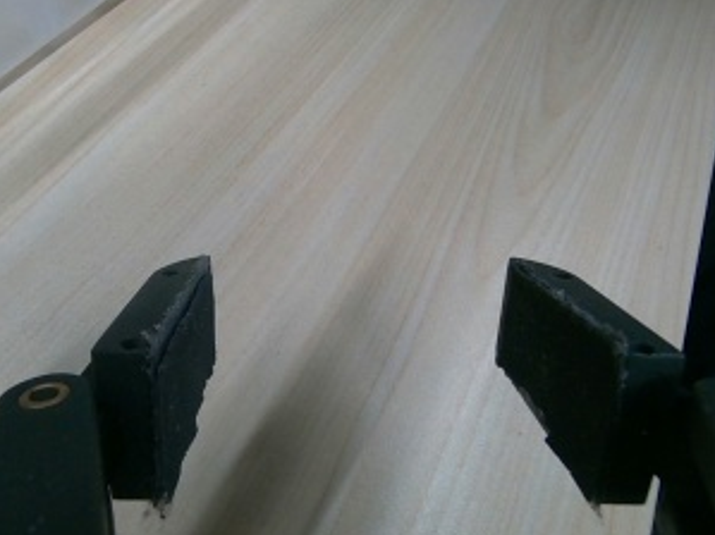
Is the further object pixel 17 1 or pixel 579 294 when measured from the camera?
pixel 17 1

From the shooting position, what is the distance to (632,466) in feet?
0.243

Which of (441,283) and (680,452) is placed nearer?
(680,452)

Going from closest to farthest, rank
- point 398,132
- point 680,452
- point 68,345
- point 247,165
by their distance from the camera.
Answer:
point 680,452
point 68,345
point 247,165
point 398,132

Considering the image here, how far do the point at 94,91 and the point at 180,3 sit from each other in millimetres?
50

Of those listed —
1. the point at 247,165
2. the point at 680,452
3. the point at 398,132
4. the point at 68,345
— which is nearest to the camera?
the point at 680,452

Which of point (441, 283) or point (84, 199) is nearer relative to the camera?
point (84, 199)

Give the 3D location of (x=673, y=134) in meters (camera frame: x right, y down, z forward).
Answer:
(0.129, -0.055, 0.223)

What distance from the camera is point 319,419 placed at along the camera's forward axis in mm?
135

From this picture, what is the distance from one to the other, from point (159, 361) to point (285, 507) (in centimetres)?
7.2

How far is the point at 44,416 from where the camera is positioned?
59 mm

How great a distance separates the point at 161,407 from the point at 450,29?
19.5 centimetres

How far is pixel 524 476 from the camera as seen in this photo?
0.473ft

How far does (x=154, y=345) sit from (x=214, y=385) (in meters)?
0.065

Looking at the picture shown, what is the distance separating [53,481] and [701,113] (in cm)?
27.1

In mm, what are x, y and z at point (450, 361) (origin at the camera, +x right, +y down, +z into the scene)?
(26, 27, 152)

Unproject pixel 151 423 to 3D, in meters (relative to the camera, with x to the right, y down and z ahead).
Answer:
(-0.027, 0.021, 0.067)

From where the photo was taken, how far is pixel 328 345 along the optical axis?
0.143 m

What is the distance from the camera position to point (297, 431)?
132 millimetres

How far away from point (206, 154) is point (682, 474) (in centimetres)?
13.8

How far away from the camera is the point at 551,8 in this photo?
0.779ft

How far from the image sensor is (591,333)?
0.255 feet

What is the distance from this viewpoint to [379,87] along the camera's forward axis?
18.9cm
